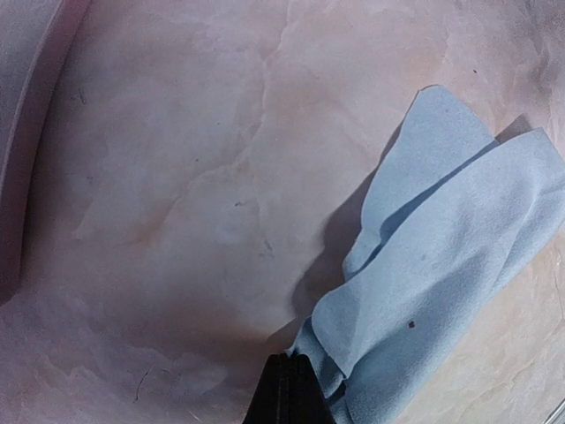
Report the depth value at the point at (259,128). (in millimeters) Roughly 87 mm from the viewpoint.
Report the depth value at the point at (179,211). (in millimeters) Roughly 87 mm from the viewpoint.
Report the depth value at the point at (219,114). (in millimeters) Roughly 85 mm from the viewpoint.
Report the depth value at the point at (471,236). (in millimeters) Roughly 94 mm from the viewpoint.
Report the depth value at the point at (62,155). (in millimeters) Roughly 80 mm from the viewpoint.
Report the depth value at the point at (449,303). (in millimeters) Roughly 92 mm from the viewpoint.
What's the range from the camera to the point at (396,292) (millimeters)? Roughly 96 mm from the viewpoint.
